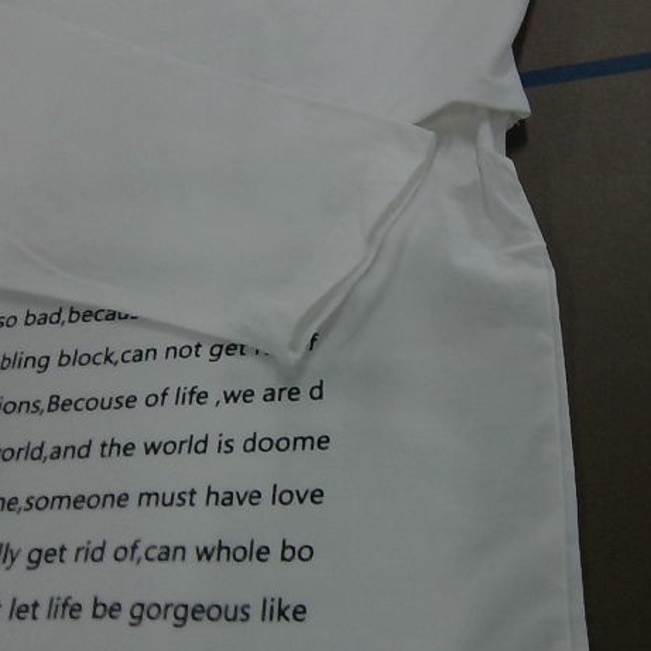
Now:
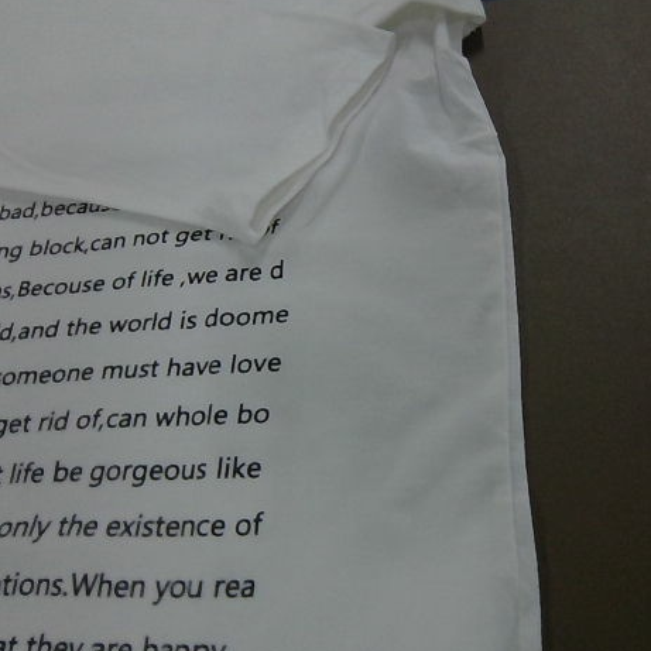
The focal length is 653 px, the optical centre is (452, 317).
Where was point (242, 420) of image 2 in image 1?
[285, 557]
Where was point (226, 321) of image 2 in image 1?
[265, 446]
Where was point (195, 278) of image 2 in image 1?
[231, 398]
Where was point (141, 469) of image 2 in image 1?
[182, 608]
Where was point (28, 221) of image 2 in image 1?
[55, 327]
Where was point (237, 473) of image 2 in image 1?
[282, 616]
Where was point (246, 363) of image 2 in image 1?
[287, 494]
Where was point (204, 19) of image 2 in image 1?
[232, 103]
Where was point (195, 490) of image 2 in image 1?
[239, 633]
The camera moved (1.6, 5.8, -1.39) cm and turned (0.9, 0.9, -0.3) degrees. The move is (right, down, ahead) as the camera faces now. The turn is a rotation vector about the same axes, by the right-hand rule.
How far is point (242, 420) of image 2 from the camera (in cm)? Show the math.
Match in image 1: (285, 557)
Lens distortion: small
With the camera's turn undone = (285, 557) rotated by (-0.9, -0.9, 0.3) degrees = (272, 569)
Disparity in y = 569 − 420 = 149 px
Pixels from centre = 569 − 317 = 252 px
Depth = (focal length × move down − pixels from centre × move ahead) ÷ disparity = (653 × 5.8 − 252 × (-1.39)) ÷ 149 = (3787.4 − (-350.28)) ÷ 149 = 4137.68 ÷ 149 = 27.8 cm
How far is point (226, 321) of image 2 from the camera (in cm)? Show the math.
Match in image 1: (265, 446)
Lens distortion: small
With the camera's turn undone = (265, 446) rotated by (-0.9, -0.9, 0.3) degrees = (253, 456)
Disparity in y = 456 − 321 = 135 px
Pixels from centre = 456 − 317 = 139 px
Depth = (focal length × move down − pixels from centre × move ahead) ÷ disparity = (653 × 5.8 − 139 × (-1.39)) ÷ 135 = (3787.4 − (-193.21)) ÷ 135 = 3980.61 ÷ 135 = 29.5 cm
